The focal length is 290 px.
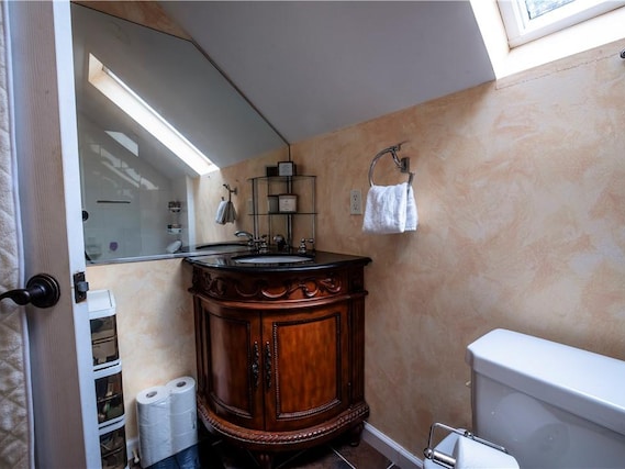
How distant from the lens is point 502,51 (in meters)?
0.97

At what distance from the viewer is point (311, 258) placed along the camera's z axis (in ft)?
4.83

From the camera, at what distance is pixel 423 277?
1.18m

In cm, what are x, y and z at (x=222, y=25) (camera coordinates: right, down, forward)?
(-43, -100, 139)

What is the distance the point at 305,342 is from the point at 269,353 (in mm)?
161

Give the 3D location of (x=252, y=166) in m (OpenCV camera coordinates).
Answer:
(-0.38, -0.43, 1.84)

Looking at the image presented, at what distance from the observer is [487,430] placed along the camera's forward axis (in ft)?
2.51

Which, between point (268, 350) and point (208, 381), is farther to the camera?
point (208, 381)

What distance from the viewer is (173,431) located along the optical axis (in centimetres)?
143

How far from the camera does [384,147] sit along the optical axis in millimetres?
1296

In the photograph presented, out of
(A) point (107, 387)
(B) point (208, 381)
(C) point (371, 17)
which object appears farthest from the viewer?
(B) point (208, 381)

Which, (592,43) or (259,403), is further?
(259,403)

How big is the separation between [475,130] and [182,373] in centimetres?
182

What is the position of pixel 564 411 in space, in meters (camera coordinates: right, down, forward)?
(0.55, 0.39, 0.63)

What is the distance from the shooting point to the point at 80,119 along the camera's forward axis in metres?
1.33

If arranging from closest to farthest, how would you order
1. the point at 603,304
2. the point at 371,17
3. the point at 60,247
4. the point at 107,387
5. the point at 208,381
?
the point at 60,247, the point at 603,304, the point at 371,17, the point at 107,387, the point at 208,381

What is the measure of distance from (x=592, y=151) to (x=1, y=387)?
148cm

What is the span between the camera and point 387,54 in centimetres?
109

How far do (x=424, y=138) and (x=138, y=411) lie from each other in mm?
1768

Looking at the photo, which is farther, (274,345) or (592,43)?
(274,345)

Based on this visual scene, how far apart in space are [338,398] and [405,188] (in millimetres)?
1013

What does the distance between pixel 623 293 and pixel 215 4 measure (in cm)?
181

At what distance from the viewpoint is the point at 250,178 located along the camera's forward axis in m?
1.84
